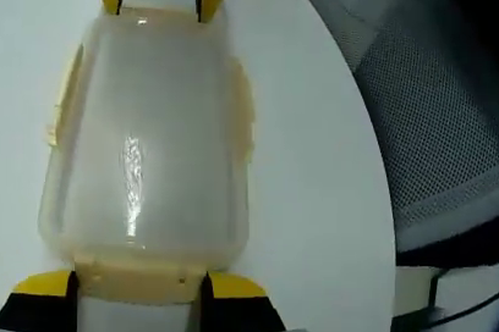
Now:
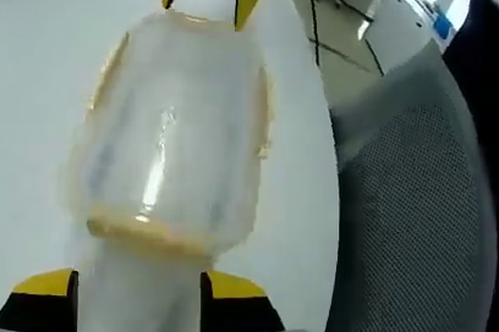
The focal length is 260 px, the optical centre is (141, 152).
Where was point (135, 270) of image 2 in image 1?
[167, 13]
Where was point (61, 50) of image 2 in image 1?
out of view
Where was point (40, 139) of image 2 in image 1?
out of view
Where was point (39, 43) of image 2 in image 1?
out of view
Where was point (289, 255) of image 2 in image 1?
[283, 12]
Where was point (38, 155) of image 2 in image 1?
out of view
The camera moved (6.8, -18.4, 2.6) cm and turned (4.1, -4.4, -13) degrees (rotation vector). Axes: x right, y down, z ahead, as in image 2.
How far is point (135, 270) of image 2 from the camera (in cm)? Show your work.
In image 1: (167, 13)
Lens distortion: too large to triangulate
Depth ≈ 17.9 cm
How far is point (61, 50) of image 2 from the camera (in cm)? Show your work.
In image 1: out of view, so can't triangulate
Depth ≈ 28.0 cm
